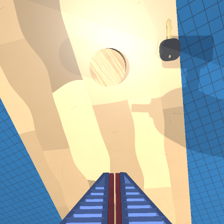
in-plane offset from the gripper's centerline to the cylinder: 0.01 m to the left, 0.02 m up
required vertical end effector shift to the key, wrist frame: 0.04 m up
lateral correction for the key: Right
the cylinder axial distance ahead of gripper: 0.18 m
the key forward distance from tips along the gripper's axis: 0.19 m
